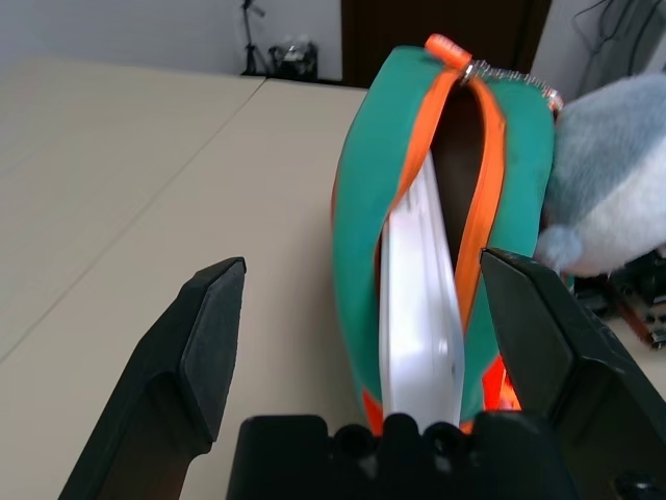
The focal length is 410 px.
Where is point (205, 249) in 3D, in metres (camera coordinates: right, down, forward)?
(-0.143, -0.004, 0.458)

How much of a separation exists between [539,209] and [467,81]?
85 millimetres

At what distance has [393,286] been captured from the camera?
17.0cm

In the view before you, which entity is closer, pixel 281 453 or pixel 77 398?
pixel 281 453

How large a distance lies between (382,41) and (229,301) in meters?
2.378

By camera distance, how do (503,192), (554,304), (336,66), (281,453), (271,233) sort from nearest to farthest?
1. (281,453)
2. (554,304)
3. (503,192)
4. (271,233)
5. (336,66)

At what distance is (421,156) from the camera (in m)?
0.188

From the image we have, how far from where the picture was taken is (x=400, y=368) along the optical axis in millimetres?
157

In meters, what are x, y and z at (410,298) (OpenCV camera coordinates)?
(0.031, 0.019, 0.168)

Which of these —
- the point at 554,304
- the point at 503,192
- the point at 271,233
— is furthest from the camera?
the point at 271,233

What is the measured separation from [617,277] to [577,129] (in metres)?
0.120

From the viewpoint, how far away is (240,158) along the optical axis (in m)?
0.578

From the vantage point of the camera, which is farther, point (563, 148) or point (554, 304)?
point (563, 148)

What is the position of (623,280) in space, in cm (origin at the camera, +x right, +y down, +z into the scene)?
(17.9, 1.7, 25.2)

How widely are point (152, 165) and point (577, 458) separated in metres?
0.600

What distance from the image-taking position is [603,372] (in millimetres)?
73

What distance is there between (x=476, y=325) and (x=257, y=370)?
227mm

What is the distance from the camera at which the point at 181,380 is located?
7.6cm

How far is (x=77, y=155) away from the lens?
1.946ft

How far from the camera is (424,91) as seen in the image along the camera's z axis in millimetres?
197

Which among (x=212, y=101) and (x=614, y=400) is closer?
(x=614, y=400)

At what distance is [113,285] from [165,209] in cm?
12.0

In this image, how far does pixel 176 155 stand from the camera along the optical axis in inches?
23.15
